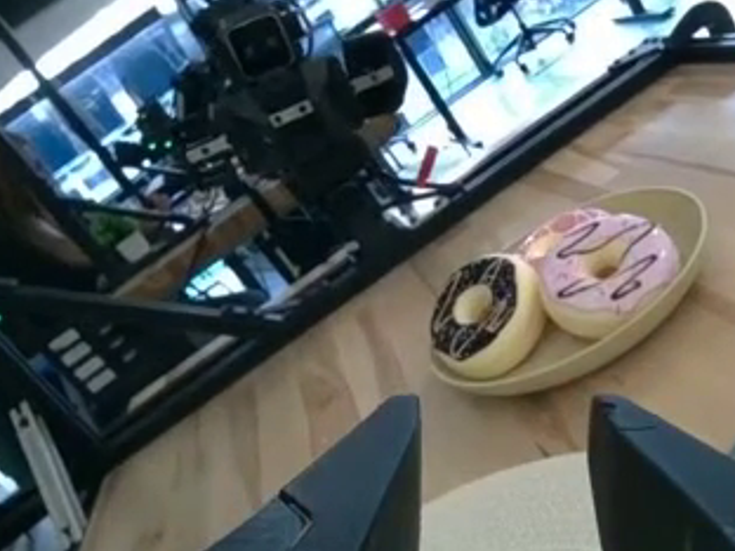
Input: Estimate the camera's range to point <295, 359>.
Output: 0.734 m
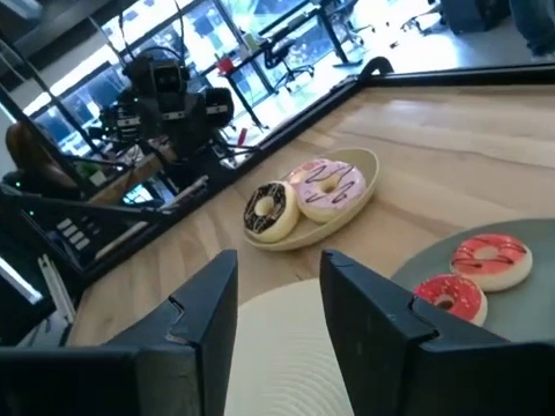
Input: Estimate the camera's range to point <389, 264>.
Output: 0.351 m
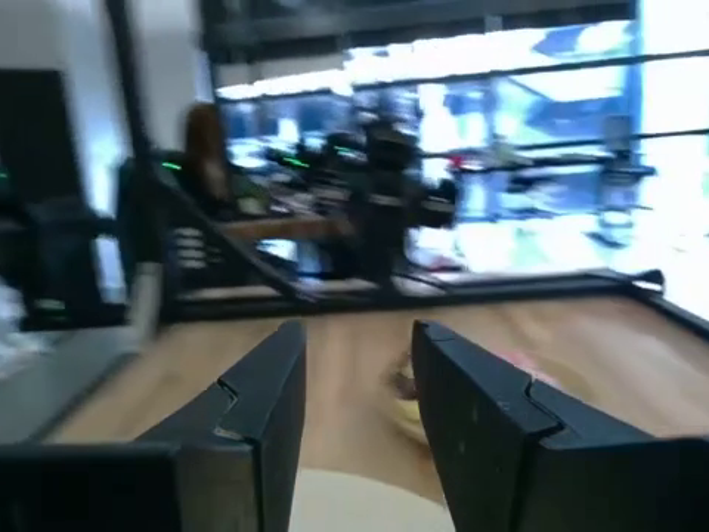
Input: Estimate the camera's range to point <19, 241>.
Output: 0.743 m
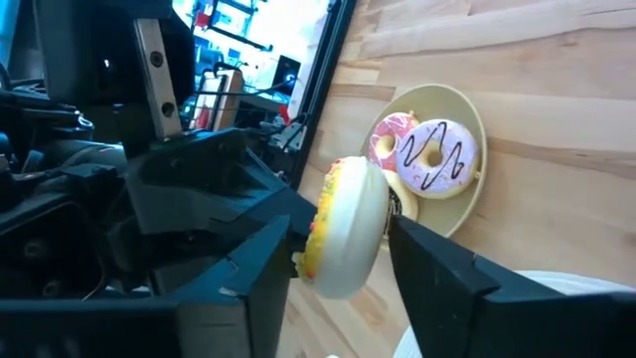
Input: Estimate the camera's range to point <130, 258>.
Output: 0.138 m
